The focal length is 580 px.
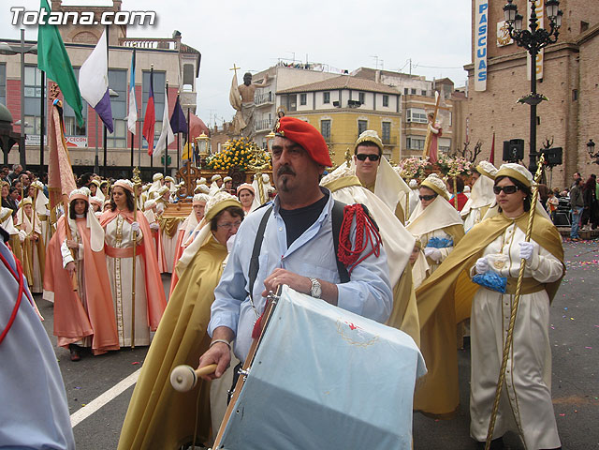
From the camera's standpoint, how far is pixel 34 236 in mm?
11531

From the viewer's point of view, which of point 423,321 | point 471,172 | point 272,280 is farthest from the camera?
point 471,172

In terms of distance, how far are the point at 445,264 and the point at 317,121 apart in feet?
207

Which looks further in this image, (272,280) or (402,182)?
(402,182)

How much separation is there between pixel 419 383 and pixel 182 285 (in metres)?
2.19

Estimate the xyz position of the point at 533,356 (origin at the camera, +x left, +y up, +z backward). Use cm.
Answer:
(-171, -96, -420)

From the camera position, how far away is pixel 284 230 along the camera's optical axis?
2.74 m

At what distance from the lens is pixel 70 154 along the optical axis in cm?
4038

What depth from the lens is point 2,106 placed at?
9.67 m

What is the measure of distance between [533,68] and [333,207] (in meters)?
14.8

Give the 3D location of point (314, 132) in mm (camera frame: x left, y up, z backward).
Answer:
(-74, 443, -2766)

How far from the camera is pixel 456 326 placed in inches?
204

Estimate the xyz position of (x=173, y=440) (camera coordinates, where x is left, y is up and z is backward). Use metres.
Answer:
(0.81, -1.38, -3.70)

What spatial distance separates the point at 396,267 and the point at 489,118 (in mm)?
41864

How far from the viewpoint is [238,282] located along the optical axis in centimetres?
296

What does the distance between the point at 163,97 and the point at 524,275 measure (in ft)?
139

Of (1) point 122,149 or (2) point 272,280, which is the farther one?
(1) point 122,149

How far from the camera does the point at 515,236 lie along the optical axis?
4.48 meters

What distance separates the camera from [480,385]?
4.45 m

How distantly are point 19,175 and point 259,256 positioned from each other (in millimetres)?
13821

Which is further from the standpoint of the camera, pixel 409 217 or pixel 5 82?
pixel 5 82

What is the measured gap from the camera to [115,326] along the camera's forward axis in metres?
7.20

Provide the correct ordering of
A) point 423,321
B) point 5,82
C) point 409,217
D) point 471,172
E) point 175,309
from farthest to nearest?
point 5,82, point 471,172, point 409,217, point 423,321, point 175,309
